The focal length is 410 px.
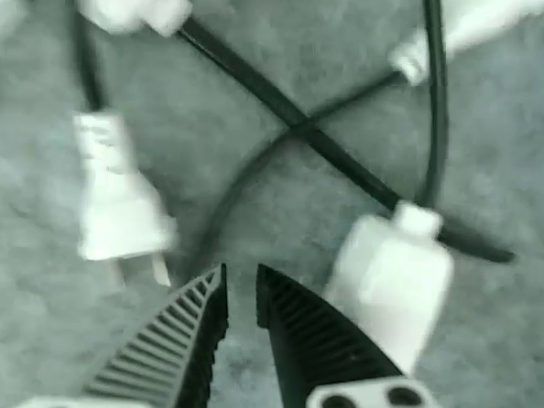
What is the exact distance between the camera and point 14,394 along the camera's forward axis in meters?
0.13

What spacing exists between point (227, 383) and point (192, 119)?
87 millimetres

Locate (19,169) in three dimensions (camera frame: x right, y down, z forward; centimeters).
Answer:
(-7.2, -1.0, 11.8)

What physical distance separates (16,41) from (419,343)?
0.447 ft

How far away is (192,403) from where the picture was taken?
0.08 m

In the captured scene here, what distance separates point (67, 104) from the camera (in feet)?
0.38

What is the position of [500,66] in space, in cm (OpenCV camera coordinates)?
(7.1, -4.3, 12.9)

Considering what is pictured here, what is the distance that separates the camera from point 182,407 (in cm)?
7.8

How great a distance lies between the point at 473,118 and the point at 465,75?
13mm

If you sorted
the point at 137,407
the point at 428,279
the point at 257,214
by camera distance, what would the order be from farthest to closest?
the point at 257,214, the point at 428,279, the point at 137,407

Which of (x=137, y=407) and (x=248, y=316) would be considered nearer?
(x=137, y=407)

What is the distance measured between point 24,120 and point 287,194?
7.8 centimetres

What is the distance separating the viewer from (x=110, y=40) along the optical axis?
0.377 feet

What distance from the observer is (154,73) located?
0.12 meters

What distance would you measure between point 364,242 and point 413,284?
0.02 meters

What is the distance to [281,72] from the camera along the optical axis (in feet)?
0.40

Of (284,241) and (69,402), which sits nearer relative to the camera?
(69,402)

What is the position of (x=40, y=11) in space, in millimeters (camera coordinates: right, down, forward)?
(-63, -52, 112)

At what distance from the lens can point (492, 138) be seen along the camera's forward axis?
0.13 m

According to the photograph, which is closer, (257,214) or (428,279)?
(428,279)

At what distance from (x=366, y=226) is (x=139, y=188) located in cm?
6.4

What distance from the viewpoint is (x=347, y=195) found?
0.428 feet

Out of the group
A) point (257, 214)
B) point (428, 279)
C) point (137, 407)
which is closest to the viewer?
point (137, 407)
